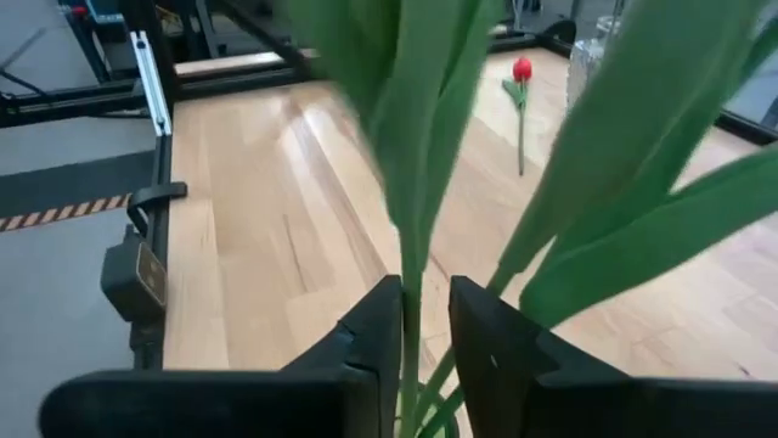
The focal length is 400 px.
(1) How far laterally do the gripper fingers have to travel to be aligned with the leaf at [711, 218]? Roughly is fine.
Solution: 2 inches to the right
